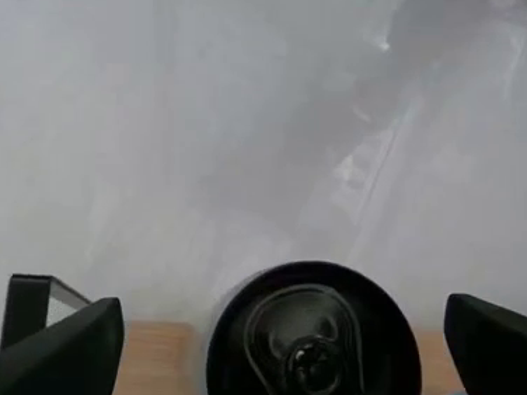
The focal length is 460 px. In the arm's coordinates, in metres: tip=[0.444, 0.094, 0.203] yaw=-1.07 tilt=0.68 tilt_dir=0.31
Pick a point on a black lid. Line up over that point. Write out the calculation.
Black lid: at (311, 373)
Going straight down, the gripper lands at: (272, 330)
Error right in the image ≈ 0.010 m
Error up in the image ≈ -0.011 m
Image right, in the arm's axes = (cos(yaw), sin(yaw)) = (cos(-1.07), sin(-1.07)) = (0.480, -0.877)
Image up, in the arm's axes = (-sin(yaw), cos(yaw)) = (0.877, 0.480)
Move = error right × image right + error up × image up = 0.010 × (0.480, -0.877) + (-0.011) × (0.877, 0.480) = (-0.005, -0.014) m
Target = tip + move = (0.444, 0.094) + (-0.005, -0.014) = (0.439, 0.080) m
Length of the move = √((-0.005)² + (-0.014)²) = 0.015 m
Lined up to begin with (within 0.02 m)? 0.015 < 0.02, so yes
